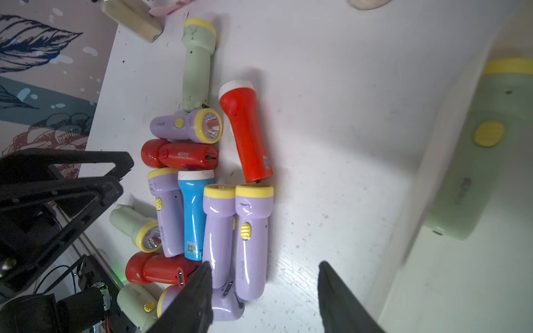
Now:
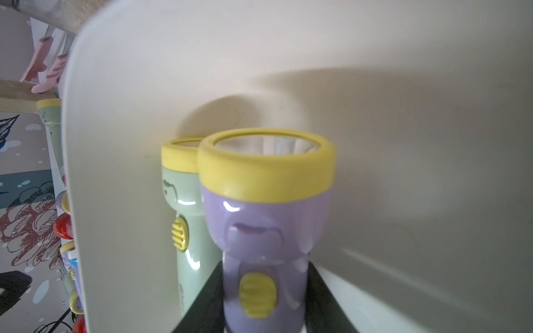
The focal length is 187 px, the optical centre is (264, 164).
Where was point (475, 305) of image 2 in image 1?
out of view
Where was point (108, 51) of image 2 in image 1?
out of view
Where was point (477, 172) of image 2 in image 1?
out of view
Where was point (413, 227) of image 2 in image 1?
out of view
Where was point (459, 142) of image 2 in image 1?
out of view
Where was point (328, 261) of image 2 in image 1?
out of view
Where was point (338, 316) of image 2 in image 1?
on the gripper
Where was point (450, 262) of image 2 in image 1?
out of view
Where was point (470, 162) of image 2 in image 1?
out of view
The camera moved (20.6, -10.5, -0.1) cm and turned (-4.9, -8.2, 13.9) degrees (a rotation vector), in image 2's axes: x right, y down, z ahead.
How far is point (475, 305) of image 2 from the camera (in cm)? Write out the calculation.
Match in image 1: out of view, so can't triangulate
Depth by eye ≈ 6.9 cm
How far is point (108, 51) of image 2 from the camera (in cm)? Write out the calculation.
Match in image 1: out of view, so can't triangulate
Depth by eye ≈ 5.5 cm
